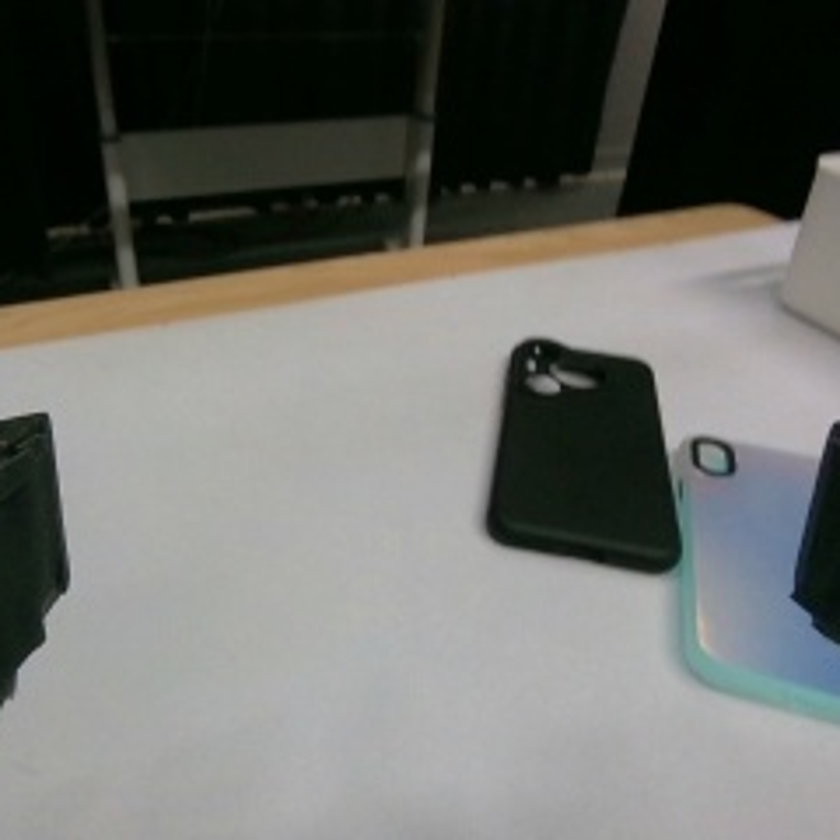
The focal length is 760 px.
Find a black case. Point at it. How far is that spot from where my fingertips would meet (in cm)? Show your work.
Where the fingertips would meet: pixel (425, 471), depth ≈ 11.4 cm
Black case: pixel (582, 456), depth ≈ 34.3 cm
Forward = object depth - fingertip depth = 34.3 - 11.4 = 22.9 cm
Right of the fingertips ≈ 9.0 cm
Down from the fingertips ≈ 0.8 cm
Total distance = √(forward² + right² + down²) = √(22.9² + 9.0² + 0.8²) = 24.6 cm
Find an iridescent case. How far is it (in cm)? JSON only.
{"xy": [764, 586], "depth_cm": 29.1}
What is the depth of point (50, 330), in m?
0.461
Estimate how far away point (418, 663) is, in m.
0.258
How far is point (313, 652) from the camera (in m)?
0.259
